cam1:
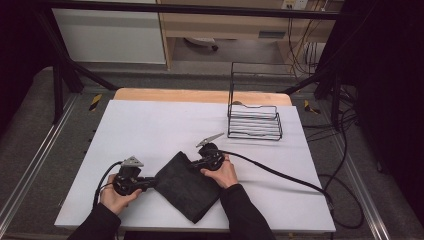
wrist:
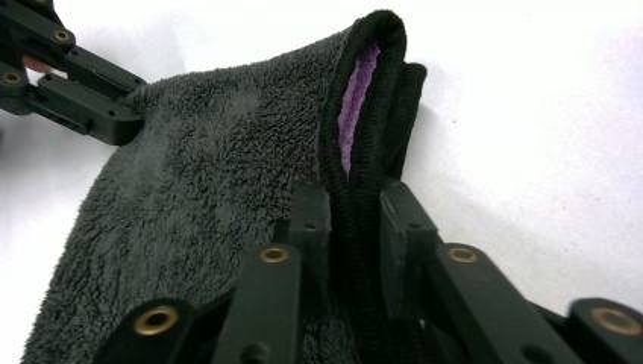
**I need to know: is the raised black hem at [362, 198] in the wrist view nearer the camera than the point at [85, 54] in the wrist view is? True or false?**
true

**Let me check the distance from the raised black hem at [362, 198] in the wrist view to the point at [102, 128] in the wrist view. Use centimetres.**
13.1

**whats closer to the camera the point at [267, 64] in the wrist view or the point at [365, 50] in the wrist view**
point at [365, 50] in the wrist view

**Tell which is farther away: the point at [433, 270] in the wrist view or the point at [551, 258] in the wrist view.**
point at [551, 258] in the wrist view

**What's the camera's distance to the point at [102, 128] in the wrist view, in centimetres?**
15.1

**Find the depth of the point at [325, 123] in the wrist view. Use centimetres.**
9.6

